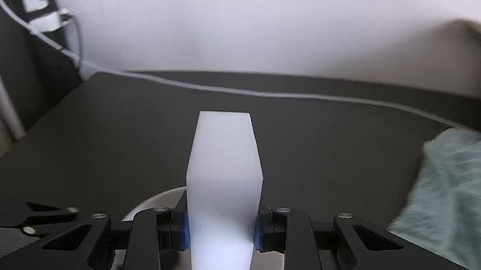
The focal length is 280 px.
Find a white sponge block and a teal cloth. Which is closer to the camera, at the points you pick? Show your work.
White sponge block: at (224, 178), depth ≈ 10.5 cm
Teal cloth: at (460, 213), depth ≈ 16.6 cm
Depths: 10.5 < 16.6
Closer to the camera: white sponge block
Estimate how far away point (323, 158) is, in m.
0.298
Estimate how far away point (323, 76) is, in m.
0.423
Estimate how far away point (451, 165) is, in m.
0.211
